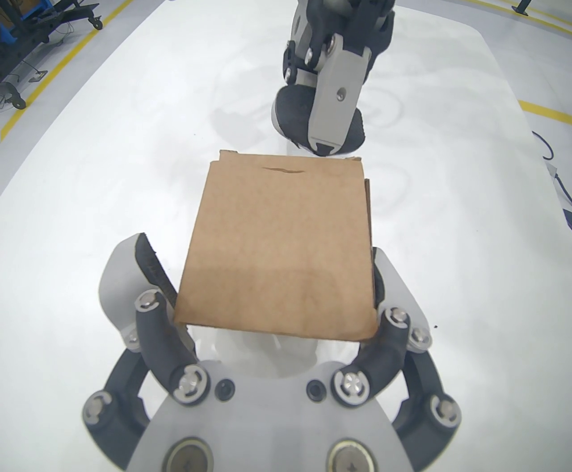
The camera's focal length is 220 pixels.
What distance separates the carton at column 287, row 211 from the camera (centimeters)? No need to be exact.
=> 11 cm
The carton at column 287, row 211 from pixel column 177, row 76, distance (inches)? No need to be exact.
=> 11 in
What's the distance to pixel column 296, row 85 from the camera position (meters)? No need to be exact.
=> 0.14 m
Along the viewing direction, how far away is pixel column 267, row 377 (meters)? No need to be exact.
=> 0.14 m
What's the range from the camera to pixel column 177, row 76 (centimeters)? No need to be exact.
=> 26 cm
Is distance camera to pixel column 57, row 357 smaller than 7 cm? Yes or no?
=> no
